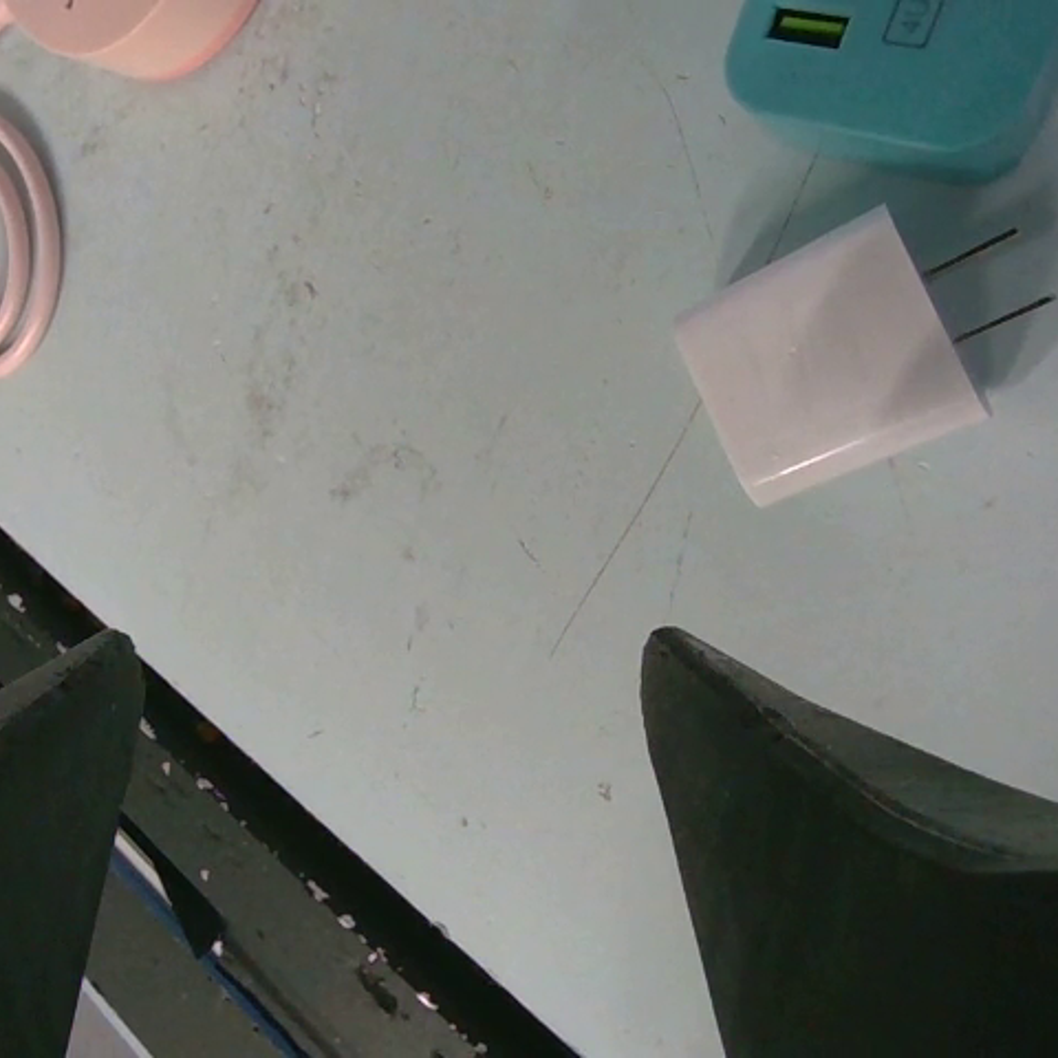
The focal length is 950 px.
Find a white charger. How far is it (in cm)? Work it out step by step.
Position in the image: (827, 353)
Endpoints: (826, 236), (918, 443)
Apparent size = √((918 − 826)² + (443 − 236)²) = 227 px
True size ≈ 4.0 cm
Depth = focal length × true size / apparent size = 950 × 4.0 / 227 = 16.7 cm
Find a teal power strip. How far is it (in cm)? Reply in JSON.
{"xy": [904, 78], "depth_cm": 15.3}
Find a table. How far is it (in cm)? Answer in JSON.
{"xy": [397, 441], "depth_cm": 25.8}
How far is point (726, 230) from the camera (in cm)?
20.1
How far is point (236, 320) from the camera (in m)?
0.284
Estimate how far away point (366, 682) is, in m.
0.276
